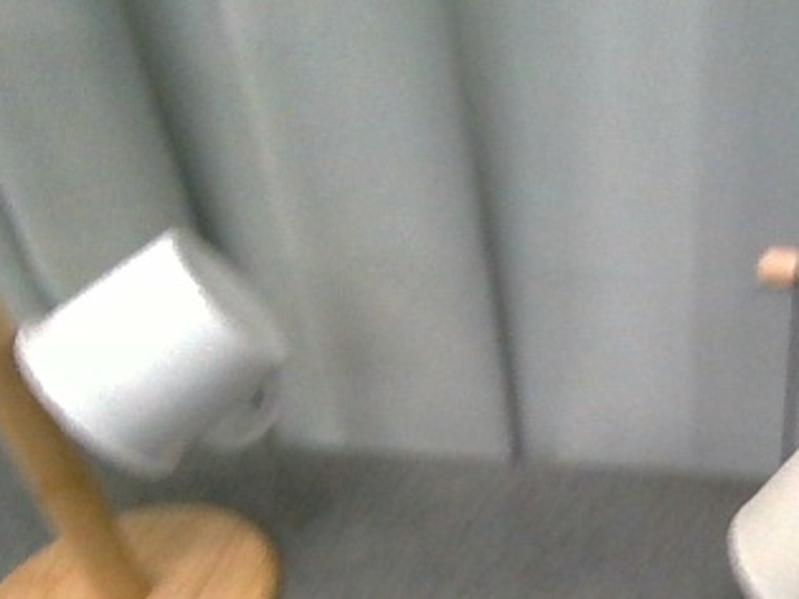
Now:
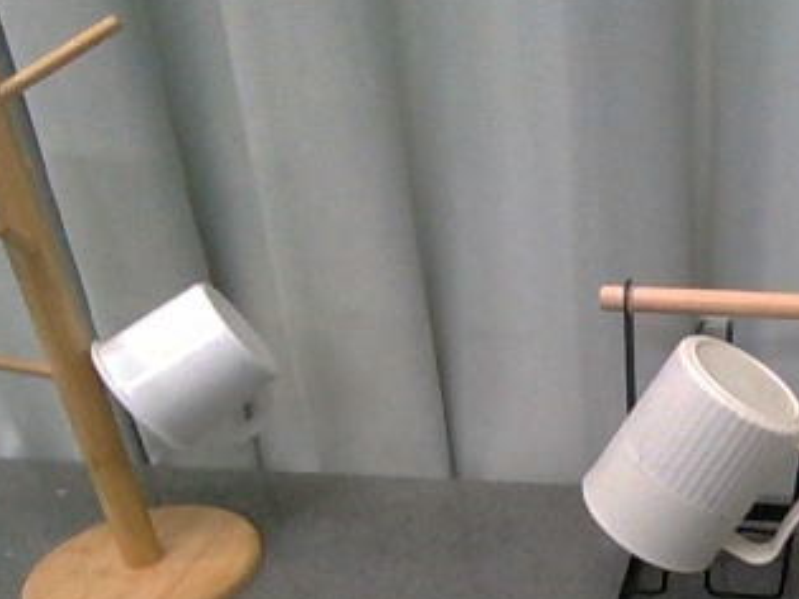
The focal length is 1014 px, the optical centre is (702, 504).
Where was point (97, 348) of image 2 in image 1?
[27, 335]
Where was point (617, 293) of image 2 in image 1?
[786, 264]
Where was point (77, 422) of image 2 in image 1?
[11, 435]
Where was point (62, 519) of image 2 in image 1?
[14, 520]
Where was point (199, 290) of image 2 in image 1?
[170, 243]
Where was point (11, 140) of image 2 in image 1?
out of view
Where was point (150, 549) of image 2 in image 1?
[131, 586]
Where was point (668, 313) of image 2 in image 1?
out of view
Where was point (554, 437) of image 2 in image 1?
[650, 412]
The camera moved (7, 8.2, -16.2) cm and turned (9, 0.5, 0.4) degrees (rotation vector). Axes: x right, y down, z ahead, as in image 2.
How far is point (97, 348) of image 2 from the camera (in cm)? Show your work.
Same point in image 1: (27, 335)
Lens distortion: too large to triangulate
Depth by eye: about 53.1 cm
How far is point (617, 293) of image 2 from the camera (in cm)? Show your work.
Same point in image 1: (786, 264)
Lens distortion: small
Corrected for the turn = (786, 264) rotated by (-9, -0.5, -0.4) degrees = (774, 427)
Parallax in x = 774 - 617 = 157 px
Pixels from centre = 774 - 702 = 72 px
Depth = (focal length * move right - pixels from centre * move ahead) / parallax = (1014 * 7 - 72 * (-16.2)) / 157 = (7098 - (-1166.4)) / 157 = 8264.4 / 157 = 52.6 cm
